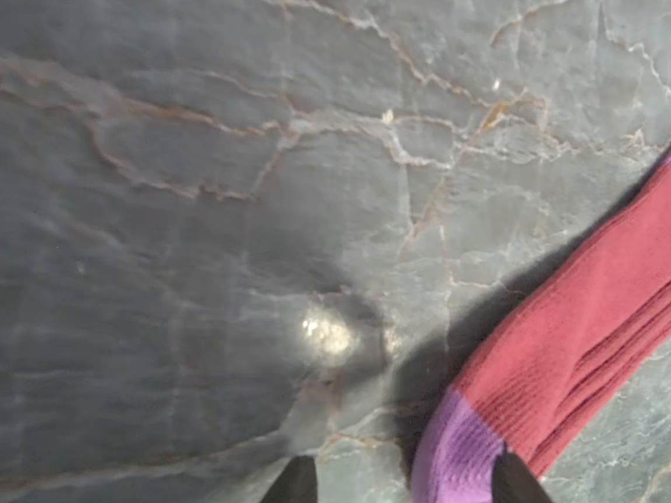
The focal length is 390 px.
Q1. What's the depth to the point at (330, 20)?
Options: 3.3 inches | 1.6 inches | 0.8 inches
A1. 3.3 inches

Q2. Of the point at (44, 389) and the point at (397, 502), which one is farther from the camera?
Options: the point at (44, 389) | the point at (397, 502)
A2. the point at (397, 502)

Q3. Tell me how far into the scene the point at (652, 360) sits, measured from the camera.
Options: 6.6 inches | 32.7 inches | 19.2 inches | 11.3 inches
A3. 6.6 inches

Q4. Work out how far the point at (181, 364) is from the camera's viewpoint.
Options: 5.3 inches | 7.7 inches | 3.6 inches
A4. 3.6 inches

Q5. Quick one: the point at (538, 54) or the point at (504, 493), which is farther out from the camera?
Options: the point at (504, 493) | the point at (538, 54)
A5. the point at (538, 54)

